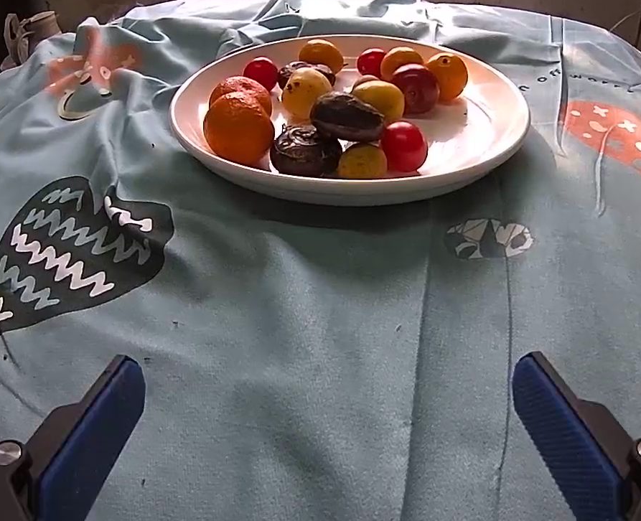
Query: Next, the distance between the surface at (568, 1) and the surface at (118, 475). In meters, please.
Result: 1.234 m
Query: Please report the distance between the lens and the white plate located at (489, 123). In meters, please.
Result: 0.294 m
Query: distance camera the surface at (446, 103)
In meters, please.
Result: 0.331 m
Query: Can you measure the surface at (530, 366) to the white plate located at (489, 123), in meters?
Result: 0.241 m
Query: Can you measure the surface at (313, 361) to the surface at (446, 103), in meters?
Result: 0.259 m
